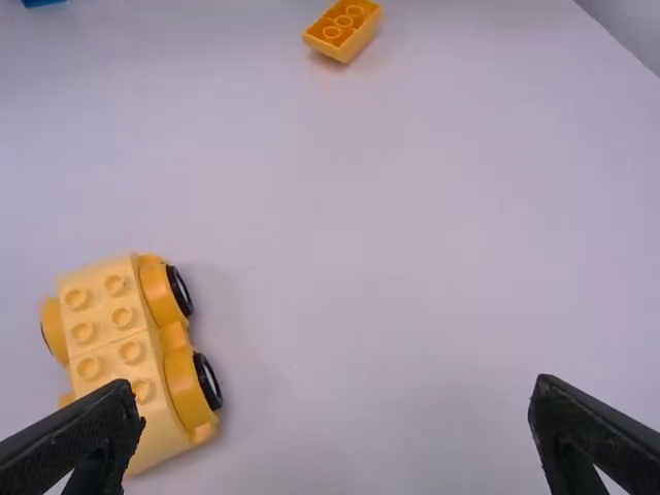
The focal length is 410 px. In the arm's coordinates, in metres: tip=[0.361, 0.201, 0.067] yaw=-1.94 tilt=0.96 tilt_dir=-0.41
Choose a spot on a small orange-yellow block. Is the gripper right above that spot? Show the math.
Small orange-yellow block: pixel (344, 30)
Where the gripper would land: (321, 438)
Offset right in the image ≈ 0.015 m
Offset up in the image ≈ 0.273 m
Image right, in the arm's axes = (cos(yaw), sin(yaw)) = (cos(-1.94), sin(-1.94)) = (-0.361, -0.933)
Image up, in the arm's axes = (-sin(yaw), cos(yaw)) = (0.933, -0.361)
Move = offset right × image right + offset up × image up = 0.015 × (-0.361, -0.933) + 0.273 × (0.933, -0.361) = (0.249, -0.113) m
Target = tip + move = (0.361, 0.201) + (0.249, -0.113) = (0.610, 0.088) m
Length of the move = √(0.249² + (-0.113)²) = 0.273 m
Lined up (within 0.02 m)? 0.273 ≥ 0.02, so no
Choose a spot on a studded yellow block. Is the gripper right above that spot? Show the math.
Studded yellow block: pixel (101, 330)
Where the gripper would land: (321, 438)
Offset right in the image ≈ -0.093 m
Offset up in the image ≈ 0.037 m
Image right, in the arm's axes = (cos(yaw), sin(yaw)) = (cos(-1.94), sin(-1.94)) = (-0.361, -0.933)
Image up, in the arm's axes = (-sin(yaw), cos(yaw)) = (0.933, -0.361)
Move = offset right × image right + offset up × image up = -0.093 × (-0.361, -0.933) + 0.037 × (0.933, -0.361) = (0.068, 0.073) m
Target = tip + move = (0.361, 0.201) + (0.068, 0.073) = (0.429, 0.274) m
Length of the move = √(0.068² + 0.073²) = 0.100 m
Lined up (within 0.02 m)? 0.100 ≥ 0.02, so no
